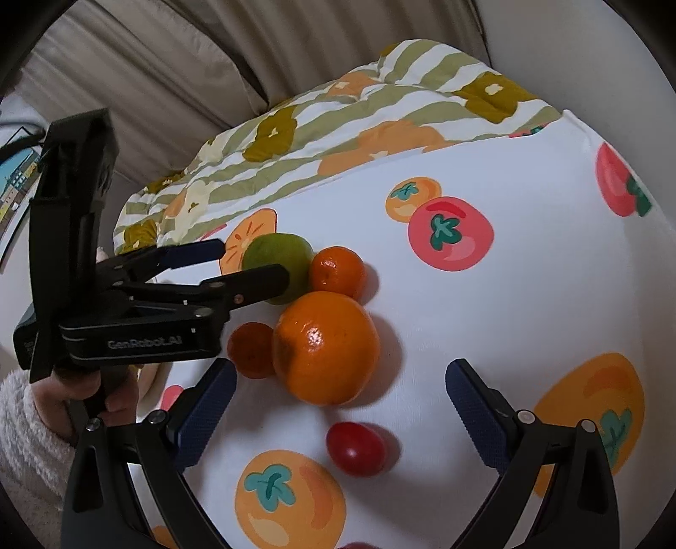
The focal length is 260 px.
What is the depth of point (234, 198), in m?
0.714
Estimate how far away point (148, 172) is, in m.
1.196
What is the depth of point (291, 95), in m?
0.954
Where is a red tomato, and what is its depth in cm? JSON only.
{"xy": [355, 447], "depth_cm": 10.9}
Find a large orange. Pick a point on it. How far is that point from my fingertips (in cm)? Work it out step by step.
Where the fingertips would meet: at (340, 360), depth: about 12.9 cm
Large orange: at (325, 345), depth: about 11.6 cm
Ahead = object depth - fingertip depth = 11.6 - 12.9 = -1.3 cm
Right of the fingertips: about -0.7 cm
Down from the fingertips: about -1.1 cm
Total distance = sqrt(ahead^2 + right^2 + down^2) = sqrt((-1.3)^2 + (-0.7)^2 + (-1.1)^2) = 1.8 cm
